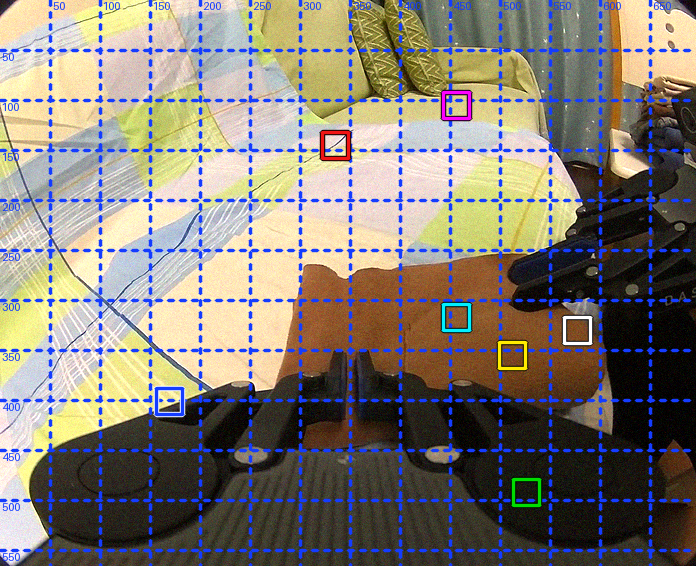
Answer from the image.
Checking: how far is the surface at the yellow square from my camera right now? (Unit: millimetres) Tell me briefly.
Roughly 126 millimetres from the viewpoint.
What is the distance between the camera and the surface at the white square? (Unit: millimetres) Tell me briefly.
Somewhere near 123 millimetres.
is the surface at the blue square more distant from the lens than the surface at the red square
nope
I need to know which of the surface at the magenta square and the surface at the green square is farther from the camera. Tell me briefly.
The more distant is the surface at the magenta square.
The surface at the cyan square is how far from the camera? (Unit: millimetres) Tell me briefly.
About 157 millimetres from the camera.
